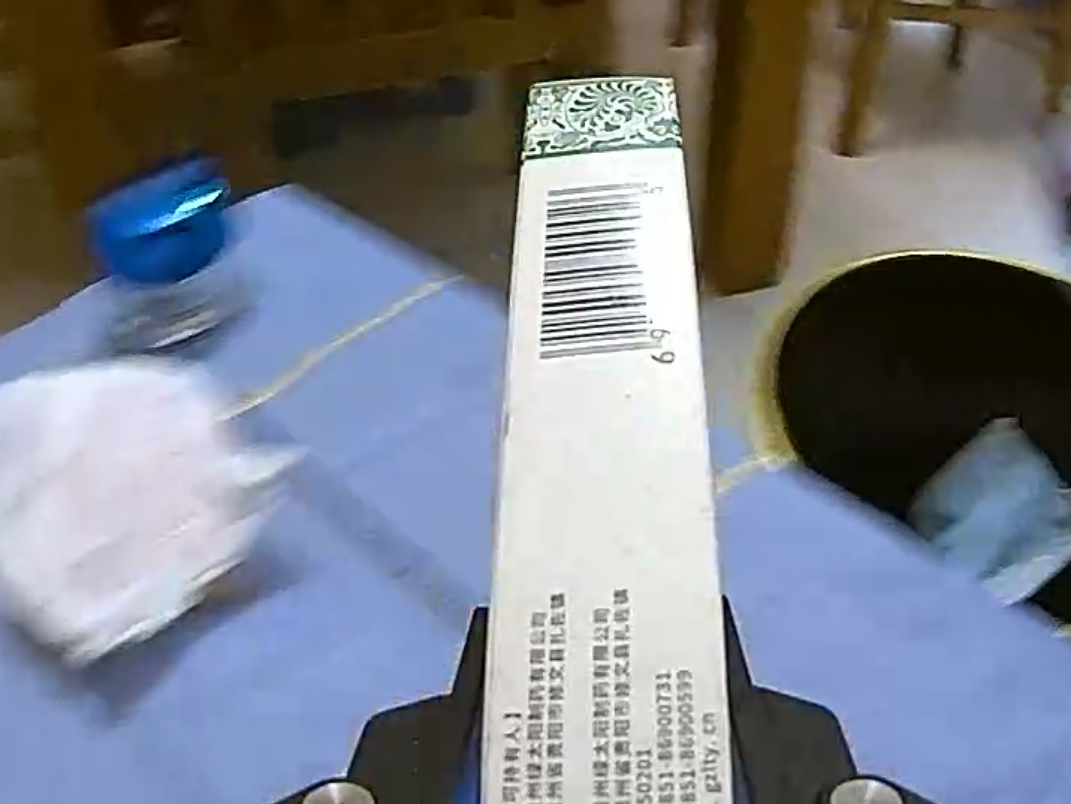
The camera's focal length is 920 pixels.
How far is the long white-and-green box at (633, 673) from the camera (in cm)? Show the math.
True span ≈ 2.5 cm
Edge pixels: (488, 673), (727, 673)
Apparent span = 727 − 488 = 239 px
Depth = focal length × true span / apparent span = 920 × 2.5 / 239 = 9.6 cm
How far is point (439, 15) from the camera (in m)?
0.738
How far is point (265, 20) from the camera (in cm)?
70.5
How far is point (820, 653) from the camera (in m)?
0.248
